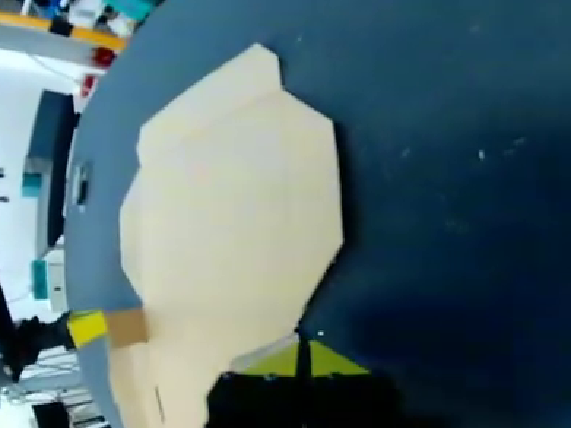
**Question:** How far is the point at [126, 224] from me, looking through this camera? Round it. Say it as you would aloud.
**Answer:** thirty centimetres

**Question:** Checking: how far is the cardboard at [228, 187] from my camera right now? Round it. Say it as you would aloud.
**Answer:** nineteen centimetres

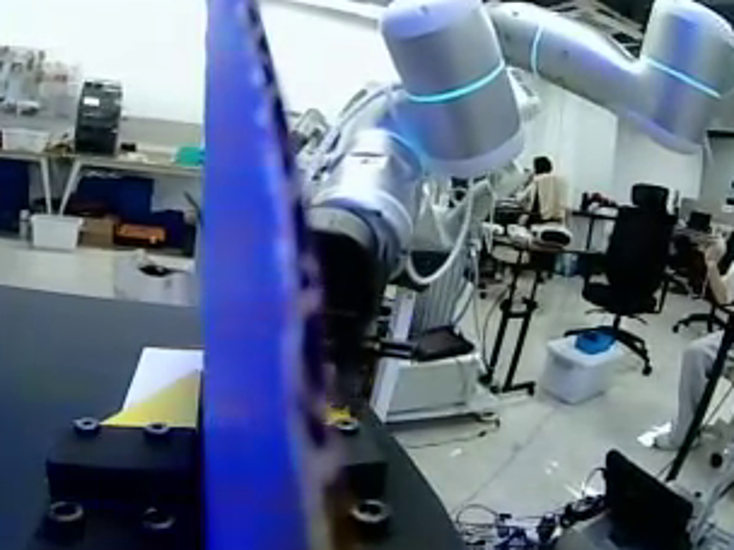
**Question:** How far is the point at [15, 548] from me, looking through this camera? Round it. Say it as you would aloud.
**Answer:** twenty-one centimetres

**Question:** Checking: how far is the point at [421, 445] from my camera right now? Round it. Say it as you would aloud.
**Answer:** one hundred eighty-nine centimetres

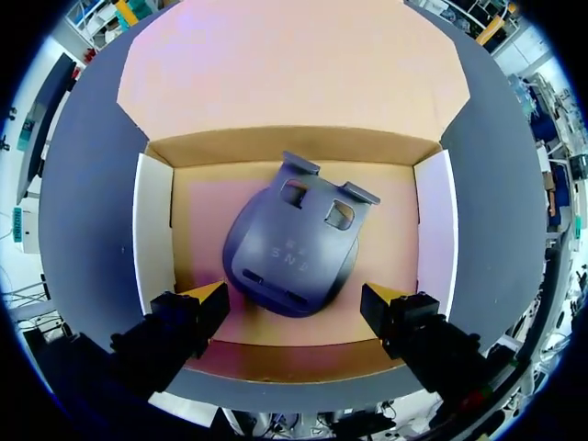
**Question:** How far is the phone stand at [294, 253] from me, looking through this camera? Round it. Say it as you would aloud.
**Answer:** ten centimetres

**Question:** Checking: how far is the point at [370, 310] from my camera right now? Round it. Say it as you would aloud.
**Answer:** eight centimetres

